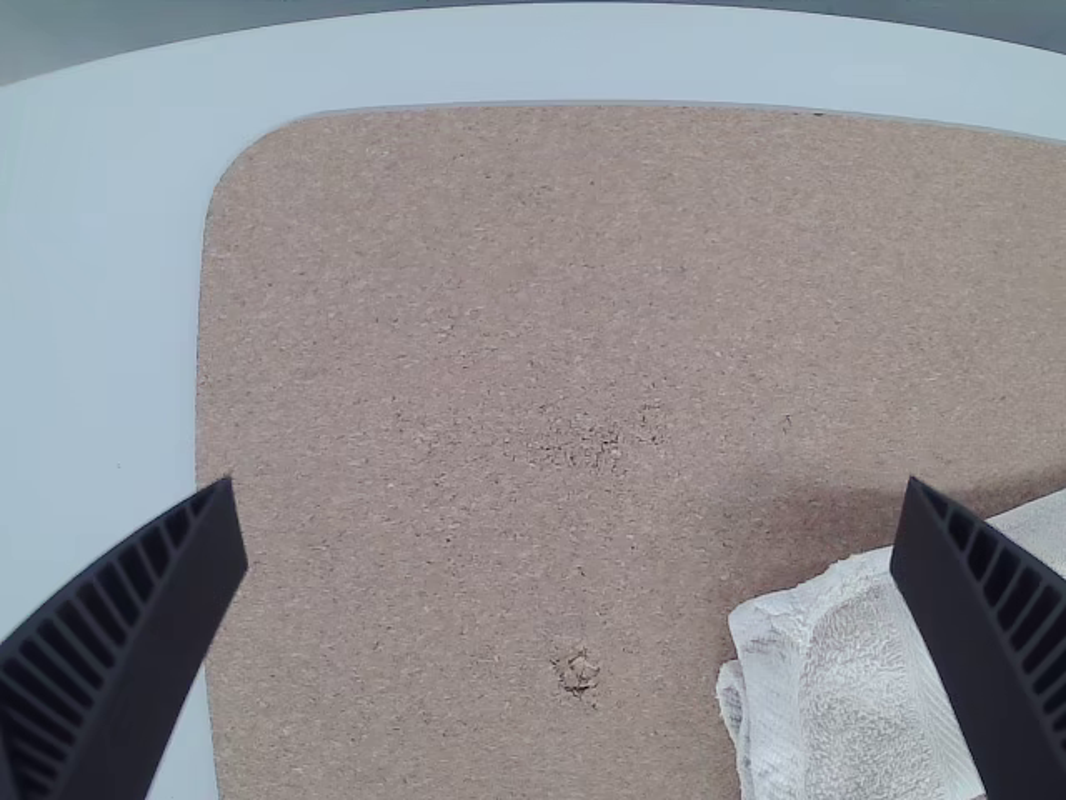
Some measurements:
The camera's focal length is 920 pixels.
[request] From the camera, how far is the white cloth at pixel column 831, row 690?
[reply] Maybe 0.264 meters.
